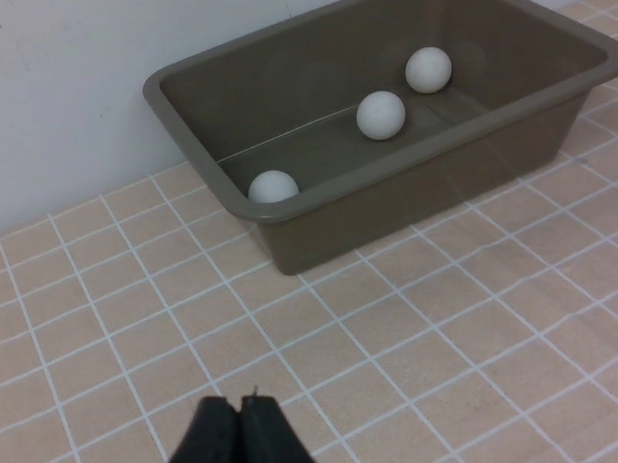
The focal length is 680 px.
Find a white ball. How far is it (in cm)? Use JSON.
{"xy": [381, 112], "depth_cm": 57.2}
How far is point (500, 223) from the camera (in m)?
0.501
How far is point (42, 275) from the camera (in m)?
0.545
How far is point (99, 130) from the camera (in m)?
0.585
